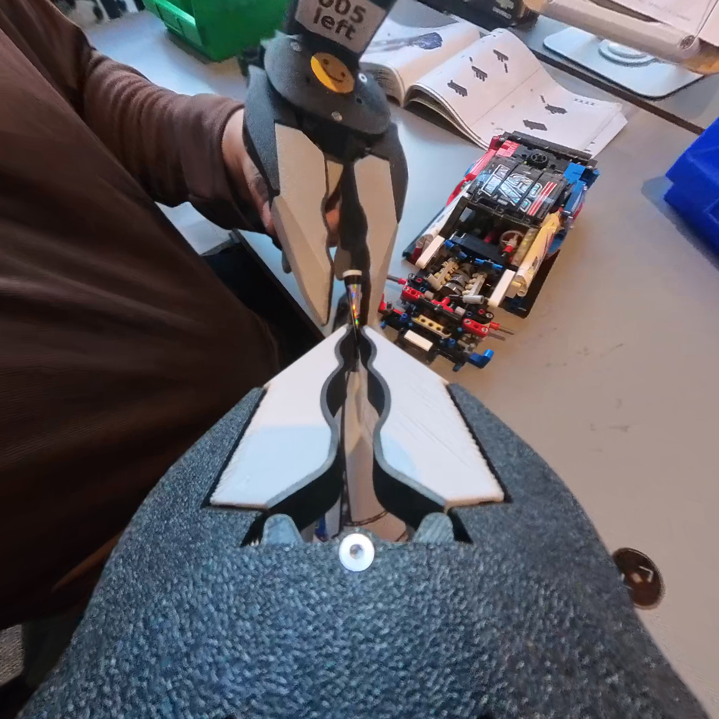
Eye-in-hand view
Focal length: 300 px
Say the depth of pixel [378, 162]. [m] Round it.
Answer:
0.17 m, roughly.
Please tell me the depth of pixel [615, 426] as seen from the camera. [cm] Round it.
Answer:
Depth: 25 cm.
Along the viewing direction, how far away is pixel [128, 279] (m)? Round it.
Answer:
0.20 m or so.
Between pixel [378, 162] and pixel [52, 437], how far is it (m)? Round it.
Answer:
About 0.22 m, straight-line.
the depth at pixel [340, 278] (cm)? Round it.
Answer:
It's about 20 cm away.
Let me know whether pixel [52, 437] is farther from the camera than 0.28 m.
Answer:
No
